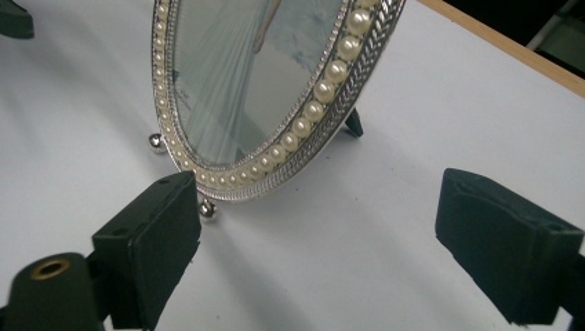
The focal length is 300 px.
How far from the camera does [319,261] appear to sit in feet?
0.525

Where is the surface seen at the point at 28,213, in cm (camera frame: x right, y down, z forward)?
(-13.1, 2.4, 14.8)

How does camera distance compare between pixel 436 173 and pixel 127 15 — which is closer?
pixel 436 173

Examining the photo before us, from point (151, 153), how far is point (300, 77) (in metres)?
0.115

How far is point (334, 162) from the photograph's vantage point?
0.663 feet

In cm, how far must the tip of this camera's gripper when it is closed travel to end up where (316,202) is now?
7.1

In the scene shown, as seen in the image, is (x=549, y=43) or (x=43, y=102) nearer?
(x=43, y=102)

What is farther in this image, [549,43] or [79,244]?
[549,43]

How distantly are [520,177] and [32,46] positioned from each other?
375 mm

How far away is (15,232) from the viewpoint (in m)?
0.142

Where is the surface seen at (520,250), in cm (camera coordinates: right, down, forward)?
(5.1, 1.9, 6.6)

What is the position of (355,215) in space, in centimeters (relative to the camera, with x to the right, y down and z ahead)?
(3.8, 3.0, 18.0)

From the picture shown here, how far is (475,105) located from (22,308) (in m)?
0.316

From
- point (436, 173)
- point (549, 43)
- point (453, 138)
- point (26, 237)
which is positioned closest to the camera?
point (26, 237)

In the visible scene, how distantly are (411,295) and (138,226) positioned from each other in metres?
0.145

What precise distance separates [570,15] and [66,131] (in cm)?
183.0

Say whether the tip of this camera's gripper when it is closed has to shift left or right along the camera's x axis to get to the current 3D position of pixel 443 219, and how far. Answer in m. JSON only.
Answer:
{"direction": "right", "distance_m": 0.037}

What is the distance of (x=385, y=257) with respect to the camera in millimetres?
168

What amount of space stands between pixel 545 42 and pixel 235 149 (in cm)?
180.4

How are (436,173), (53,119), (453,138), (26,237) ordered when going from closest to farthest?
(26,237) < (53,119) < (436,173) < (453,138)

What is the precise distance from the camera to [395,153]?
0.711 feet

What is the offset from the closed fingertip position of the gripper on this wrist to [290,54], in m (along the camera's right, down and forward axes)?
(-0.009, -0.049, 0.002)

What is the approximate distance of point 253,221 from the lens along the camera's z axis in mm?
167

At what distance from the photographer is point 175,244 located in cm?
7.9

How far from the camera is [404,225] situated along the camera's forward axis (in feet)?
0.600

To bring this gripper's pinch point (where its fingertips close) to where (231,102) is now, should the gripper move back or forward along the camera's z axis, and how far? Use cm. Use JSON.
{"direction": "forward", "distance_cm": 2.4}

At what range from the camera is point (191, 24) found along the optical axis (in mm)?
150
